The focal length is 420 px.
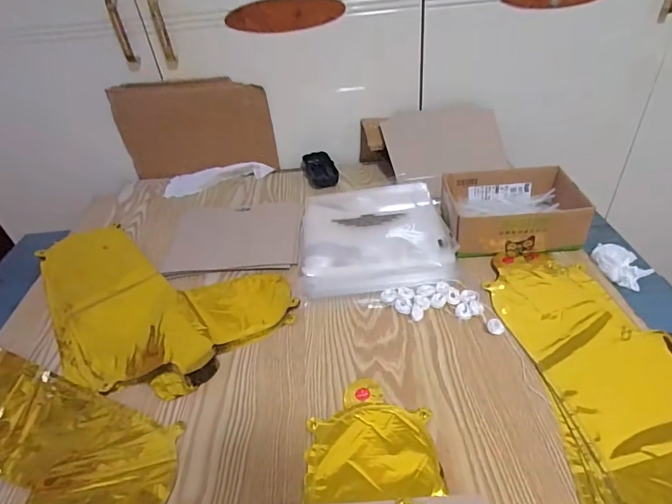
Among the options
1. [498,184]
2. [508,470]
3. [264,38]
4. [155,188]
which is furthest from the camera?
[155,188]

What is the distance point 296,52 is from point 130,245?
0.436 meters

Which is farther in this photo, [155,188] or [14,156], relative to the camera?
[14,156]

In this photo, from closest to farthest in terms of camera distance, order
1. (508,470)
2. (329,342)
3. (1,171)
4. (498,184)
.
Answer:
(508,470) < (329,342) < (498,184) < (1,171)

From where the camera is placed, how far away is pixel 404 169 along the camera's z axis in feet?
2.516

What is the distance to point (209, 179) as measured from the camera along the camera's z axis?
0.846m

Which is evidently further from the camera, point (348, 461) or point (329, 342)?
point (329, 342)

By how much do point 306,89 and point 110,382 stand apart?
1.895ft

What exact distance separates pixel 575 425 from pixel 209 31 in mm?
778

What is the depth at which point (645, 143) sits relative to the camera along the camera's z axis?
4.515 ft

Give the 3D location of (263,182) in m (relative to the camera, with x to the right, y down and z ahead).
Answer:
(-0.141, -0.135, 0.831)

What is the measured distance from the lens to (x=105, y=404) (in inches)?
18.47

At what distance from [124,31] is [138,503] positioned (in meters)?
0.721

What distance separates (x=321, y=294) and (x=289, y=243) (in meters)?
0.128

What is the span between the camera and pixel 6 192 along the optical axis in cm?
101.4

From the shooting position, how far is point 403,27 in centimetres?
74.7

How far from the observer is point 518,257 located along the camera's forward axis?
0.571 m

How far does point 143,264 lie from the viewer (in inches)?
26.10

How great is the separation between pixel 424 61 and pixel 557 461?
0.684 metres

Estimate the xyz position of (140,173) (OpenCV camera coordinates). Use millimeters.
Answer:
(-404, -163, 895)

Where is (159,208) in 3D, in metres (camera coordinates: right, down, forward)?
(-0.323, -0.081, 0.792)

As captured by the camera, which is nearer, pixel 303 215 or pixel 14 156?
pixel 303 215

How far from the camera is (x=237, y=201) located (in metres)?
0.787
